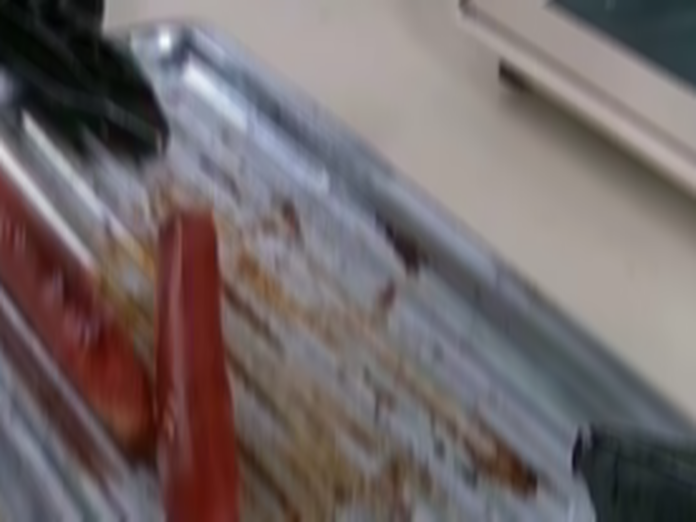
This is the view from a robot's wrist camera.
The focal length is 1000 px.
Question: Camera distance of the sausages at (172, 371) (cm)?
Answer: approx. 22.3 cm

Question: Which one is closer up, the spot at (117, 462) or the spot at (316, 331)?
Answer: the spot at (117, 462)

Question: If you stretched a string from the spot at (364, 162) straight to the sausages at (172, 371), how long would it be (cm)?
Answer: approx. 11.4 cm

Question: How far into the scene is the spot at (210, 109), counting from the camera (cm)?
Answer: approx. 32.3 cm

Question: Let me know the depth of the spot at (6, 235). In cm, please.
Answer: approx. 25.7 cm

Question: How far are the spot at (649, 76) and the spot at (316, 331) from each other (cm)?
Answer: approx. 17.9 cm

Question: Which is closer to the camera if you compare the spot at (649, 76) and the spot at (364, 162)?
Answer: the spot at (364, 162)

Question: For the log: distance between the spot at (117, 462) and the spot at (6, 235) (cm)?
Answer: approx. 7.5 cm

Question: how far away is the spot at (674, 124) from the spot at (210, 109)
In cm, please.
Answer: approx. 16.4 cm

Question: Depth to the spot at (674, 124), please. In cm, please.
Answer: approx. 37.4 cm

